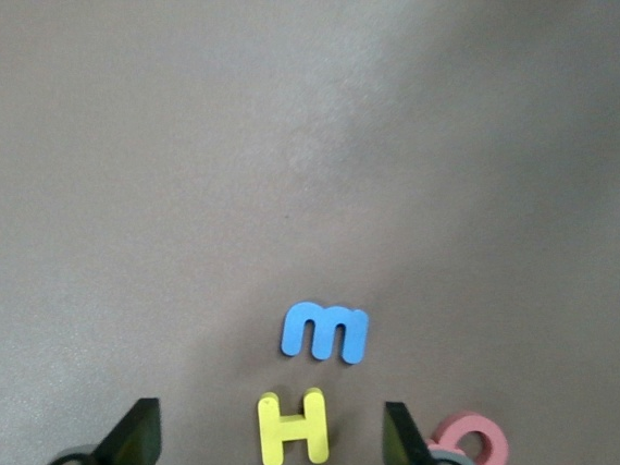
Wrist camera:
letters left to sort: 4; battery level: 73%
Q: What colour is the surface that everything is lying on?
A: The surface is grey.
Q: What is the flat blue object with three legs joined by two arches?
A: It is a letter m.
Q: Is the pink letter at x=471, y=444 to the gripper's left or to its right? Answer in a sentence.
A: The pink letter at x=471, y=444 is positioned to the gripper's right.
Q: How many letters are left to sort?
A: There are 4 letters left to sort.
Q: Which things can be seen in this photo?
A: Colourful letters, dark gripper fingers, grey surface
